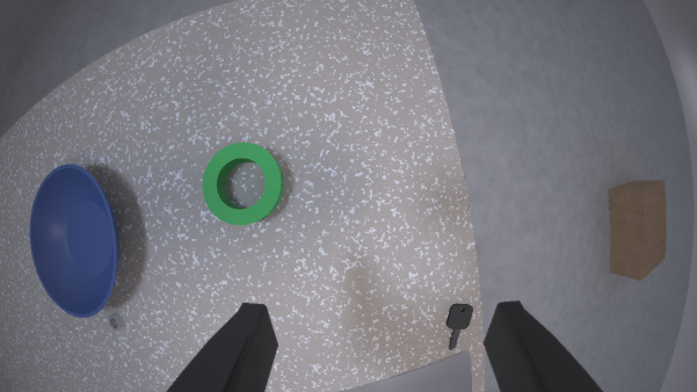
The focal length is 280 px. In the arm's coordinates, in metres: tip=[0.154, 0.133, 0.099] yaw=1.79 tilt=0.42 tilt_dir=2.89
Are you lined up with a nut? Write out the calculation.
Nut: pixel (113, 321)
Going straight down, the gripper lands at: (340, 255)
Error right in the picture ≈ -0.199 m
Error up in the picture ≈ -0.054 m
Picture right, in the arm's axes = (cos(yaw), sin(yaw)) = (cos(1.79), sin(1.79)) = (-0.217, 0.976)
Picture up, in the arm's axes = (-sin(yaw), cos(yaw)) = (-0.976, -0.217)
Move = error right · picture right + error up · picture up = -0.199 · (-0.217, 0.976) + (-0.054) · (-0.976, -0.217) = (0.096, -0.183) m
Goal = tip + move = (0.154, 0.133) + (0.096, -0.183) = (0.250, -0.050) m
Distance to move = √(0.096² + (-0.183)²) = 0.207 m
Lined up (within 0.02 m)? 0.207 ≥ 0.02, so no
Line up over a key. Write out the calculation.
Key: pixel (458, 320)
Going straight down, the gripper lands at: (340, 255)
Error right in the picture ≈ 0.095 m
Error up in the picture ≈ -0.058 m
Picture right, in the arm's axes = (cos(yaw), sin(yaw)) = (cos(1.79), sin(1.79)) = (-0.217, 0.976)
Picture up, in the arm's axes = (-sin(yaw), cos(yaw)) = (-0.976, -0.217)
Move = error right · picture right + error up · picture up = 0.095 · (-0.217, 0.976) + (-0.058) · (-0.976, -0.217) = (0.036, 0.105) m
Goal = tip + move = (0.154, 0.133) + (0.036, 0.105) = (0.190, 0.238) m
Distance to move = √(0.036² + 0.105²) = 0.111 m
Already lined up (within 0.02 m)? 0.111 ≥ 0.02, so no
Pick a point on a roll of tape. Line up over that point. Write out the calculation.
Roll of tape: pixel (219, 179)
Going straight down, the gripper lands at: (340, 255)
Error right in the picture ≈ -0.080 m
Error up in the picture ≈ 0.055 m
Picture right, in the arm's axes = (cos(yaw), sin(yaw)) = (cos(1.79), sin(1.79)) = (-0.217, 0.976)
Picture up, in the arm's axes = (-sin(yaw), cos(yaw)) = (-0.976, -0.217)
Move = error right · picture right + error up · picture up = -0.080 · (-0.217, 0.976) + 0.055 · (-0.976, -0.217) = (-0.036, -0.090) m
Goal = tip + move = (0.154, 0.133) + (-0.036, -0.090) = (0.118, 0.043) m
Distance to move = √((-0.036)² + (-0.090)²) = 0.097 m
Already lined up (within 0.02 m)? 0.097 ≥ 0.02, so no
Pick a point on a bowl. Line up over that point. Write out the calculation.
Bowl: pixel (74, 240)
Going straight down, the gripper lands at: (340, 255)
Error right in the picture ≈ -0.232 m
Error up in the picture ≈ 0.016 m
Picture right, in the arm's axes = (cos(yaw), sin(yaw)) = (cos(1.79), sin(1.79)) = (-0.217, 0.976)
Picture up, in the arm's axes = (-sin(yaw), cos(yaw)) = (-0.976, -0.217)
Move = error right · picture right + error up · picture up = -0.232 · (-0.217, 0.976) + 0.016 · (-0.976, -0.217) = (0.035, -0.230) m
Goal = tip + move = (0.154, 0.133) + (0.035, -0.230) = (0.189, -0.097) m
Distance to move = √(0.035² + (-0.230)²) = 0.233 m
Already lined up (within 0.02 m)? 0.233 ≥ 0.02, so no
